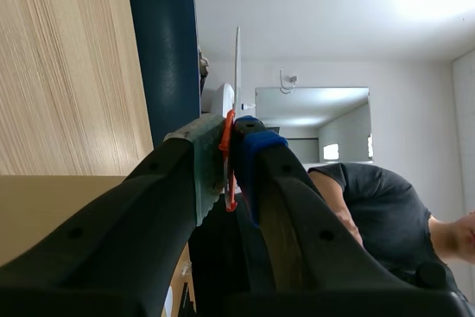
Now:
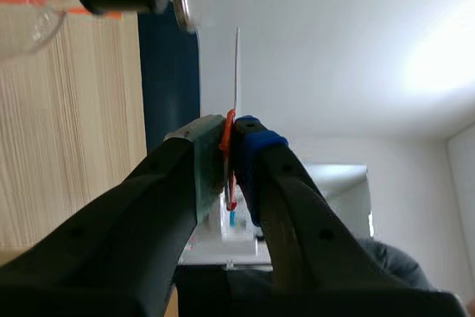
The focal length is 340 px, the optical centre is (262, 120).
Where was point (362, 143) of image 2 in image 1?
[364, 67]
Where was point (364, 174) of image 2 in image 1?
[366, 97]
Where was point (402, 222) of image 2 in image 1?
[401, 143]
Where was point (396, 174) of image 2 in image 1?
[398, 98]
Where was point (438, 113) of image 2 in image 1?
[445, 34]
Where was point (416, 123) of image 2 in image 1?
[422, 44]
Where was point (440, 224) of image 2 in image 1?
[438, 145]
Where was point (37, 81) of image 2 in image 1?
[3, 0]
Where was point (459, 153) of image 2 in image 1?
[462, 75]
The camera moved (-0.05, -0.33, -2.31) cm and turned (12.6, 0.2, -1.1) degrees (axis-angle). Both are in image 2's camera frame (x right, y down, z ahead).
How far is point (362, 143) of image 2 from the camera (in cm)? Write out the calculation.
Same point in image 1: (364, 67)
Lens distortion: small
Corrected for the turn = (364, 67) rotated by (-12.6, -0.2, 1.1) degrees = (362, 144)
Parallax in y = 144 - 143 = 1 px, too small to triangulate
Estimated depth ≈ 302.7 cm
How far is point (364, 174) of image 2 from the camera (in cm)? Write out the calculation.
Same point in image 1: (366, 97)
Lens distortion: small
Corrected for the turn = (366, 97) rotated by (-12.6, -0.2, 1.1) degrees = (365, 174)
Parallax in x = 365 - 364 = 1 px, too small to triangulate
Estimated depth ≈ 296.7 cm
